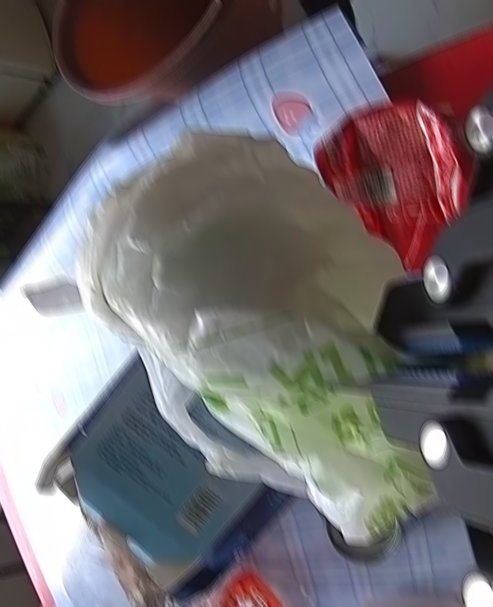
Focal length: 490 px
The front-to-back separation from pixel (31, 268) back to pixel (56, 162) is 43.8 inches.
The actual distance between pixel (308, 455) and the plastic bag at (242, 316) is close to 1.7 inches.
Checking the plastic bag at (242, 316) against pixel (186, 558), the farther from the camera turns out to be pixel (186, 558).
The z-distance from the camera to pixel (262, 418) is 4.5 inches.
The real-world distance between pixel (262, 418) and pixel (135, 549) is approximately 8.8 inches.
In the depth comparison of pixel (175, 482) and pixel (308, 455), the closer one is pixel (308, 455).
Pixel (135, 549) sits 11.1 inches from the camera.
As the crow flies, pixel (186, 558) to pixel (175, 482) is 2.0 inches.
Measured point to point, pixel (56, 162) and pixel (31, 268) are 50.5 inches apart.
